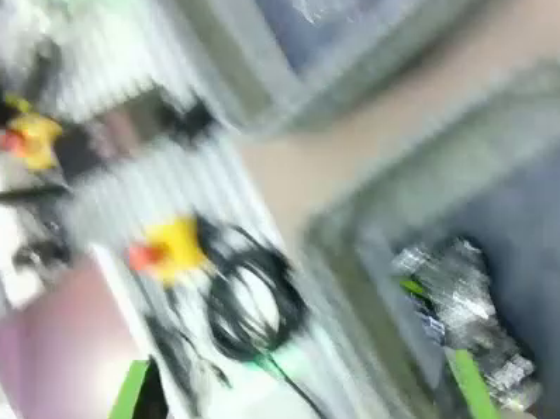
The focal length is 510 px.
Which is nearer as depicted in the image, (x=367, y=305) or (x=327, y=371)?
(x=367, y=305)

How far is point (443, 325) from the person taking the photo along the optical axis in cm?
32.4

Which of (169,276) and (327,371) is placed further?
(169,276)

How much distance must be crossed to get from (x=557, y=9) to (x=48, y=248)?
2.703 ft

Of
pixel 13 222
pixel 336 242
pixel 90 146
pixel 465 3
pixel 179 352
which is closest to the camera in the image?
pixel 465 3

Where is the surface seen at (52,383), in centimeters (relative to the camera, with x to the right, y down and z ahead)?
(-40.4, 30.2, 80.0)

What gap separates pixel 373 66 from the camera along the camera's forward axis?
0.307 meters

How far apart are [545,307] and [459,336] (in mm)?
67

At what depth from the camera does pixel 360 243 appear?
38.3 cm

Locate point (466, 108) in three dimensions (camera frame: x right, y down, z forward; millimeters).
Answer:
(101, -56, 261)

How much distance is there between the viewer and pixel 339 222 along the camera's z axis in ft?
1.151

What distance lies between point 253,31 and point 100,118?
10.63 inches

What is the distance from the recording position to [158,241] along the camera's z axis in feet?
2.180

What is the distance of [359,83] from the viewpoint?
321 millimetres

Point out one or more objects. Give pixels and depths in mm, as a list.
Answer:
- basket [498, 120]: 306 mm

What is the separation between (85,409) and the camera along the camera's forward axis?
0.769 m

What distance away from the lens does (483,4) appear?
12.47 inches

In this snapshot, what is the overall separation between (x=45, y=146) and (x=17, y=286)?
0.269 meters
